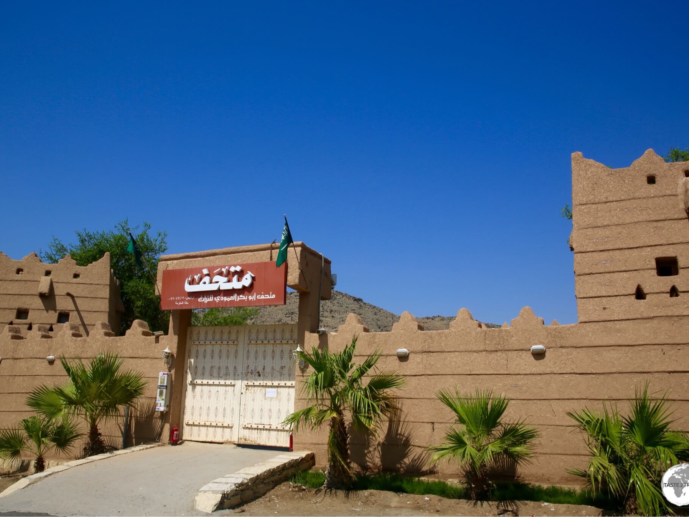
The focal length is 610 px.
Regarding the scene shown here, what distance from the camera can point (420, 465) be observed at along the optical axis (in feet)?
37.4

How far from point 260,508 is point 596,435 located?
5414 millimetres

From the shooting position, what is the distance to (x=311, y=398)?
11.9 m

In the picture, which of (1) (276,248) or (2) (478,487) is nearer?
(2) (478,487)

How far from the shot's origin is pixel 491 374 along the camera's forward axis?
439 inches

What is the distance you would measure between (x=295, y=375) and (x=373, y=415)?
2.68 meters

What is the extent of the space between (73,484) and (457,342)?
7326mm

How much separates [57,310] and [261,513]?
1205cm

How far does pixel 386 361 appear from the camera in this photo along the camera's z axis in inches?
477

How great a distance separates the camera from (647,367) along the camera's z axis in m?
10.1

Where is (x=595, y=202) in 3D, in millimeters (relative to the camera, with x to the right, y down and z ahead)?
(4661, -1033, 11313)

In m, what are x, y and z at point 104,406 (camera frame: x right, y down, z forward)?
(-5.28, 3.27, 13.32)

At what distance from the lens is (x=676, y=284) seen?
10.3 metres

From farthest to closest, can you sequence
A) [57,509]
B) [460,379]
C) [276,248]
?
1. [276,248]
2. [460,379]
3. [57,509]

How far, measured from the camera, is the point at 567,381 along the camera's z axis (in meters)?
10.6

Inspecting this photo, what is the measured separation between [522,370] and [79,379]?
9317 millimetres

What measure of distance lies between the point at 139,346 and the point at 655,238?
1149 centimetres

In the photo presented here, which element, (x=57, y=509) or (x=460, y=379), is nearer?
(x=57, y=509)

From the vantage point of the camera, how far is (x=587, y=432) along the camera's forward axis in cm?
962

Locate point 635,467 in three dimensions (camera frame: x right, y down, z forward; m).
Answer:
(4.15, 2.98, 8.68)

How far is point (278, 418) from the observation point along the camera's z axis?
43.8 ft

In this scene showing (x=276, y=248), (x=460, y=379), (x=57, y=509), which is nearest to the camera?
(x=57, y=509)

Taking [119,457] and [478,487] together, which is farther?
[119,457]
